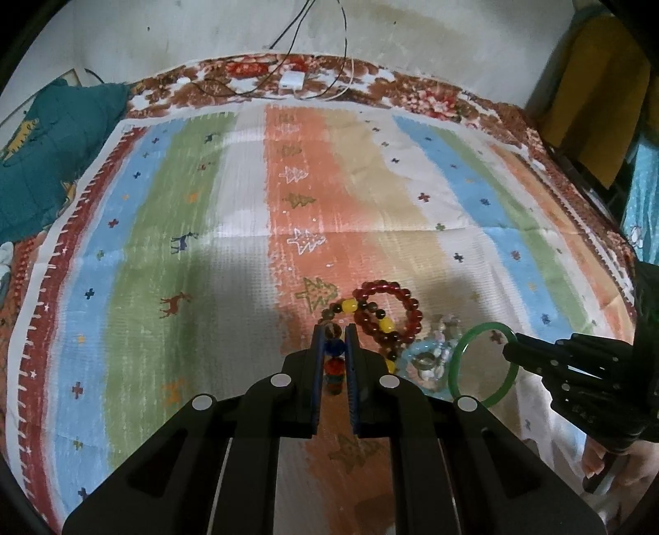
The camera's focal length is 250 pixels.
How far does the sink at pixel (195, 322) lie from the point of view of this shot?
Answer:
The camera can't see the sink from here.
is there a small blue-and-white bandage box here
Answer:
No
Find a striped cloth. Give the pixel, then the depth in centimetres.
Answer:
(247, 247), 26.2 cm
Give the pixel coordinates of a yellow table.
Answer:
There isn't a yellow table in this view.
